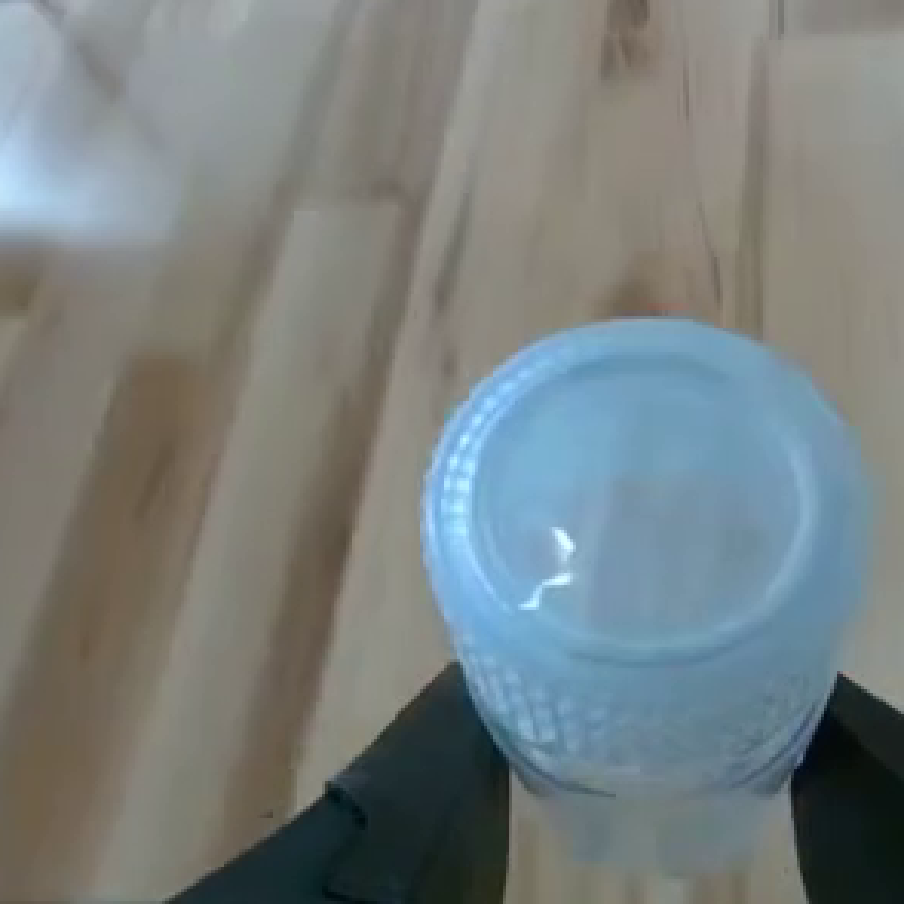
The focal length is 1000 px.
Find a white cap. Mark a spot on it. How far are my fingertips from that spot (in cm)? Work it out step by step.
Where the fingertips would meet: pixel (665, 718), depth ≈ 11.0 cm
White cap: pixel (645, 488), depth ≈ 7.7 cm
Ahead = object depth − fingertip depth = 7.7 − 11.0 = -3.3 cm
Right of the fingertips ≈ -0.5 cm
Down from the fingertips ≈ -2.3 cm
Distance = √(ahead² + right² + down²) = √((-3.3)² + (-0.5)² + (-2.3)²) = 4.1 cm
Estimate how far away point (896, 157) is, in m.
0.241
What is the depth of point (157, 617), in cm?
24.1
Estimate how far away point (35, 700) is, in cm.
24.0
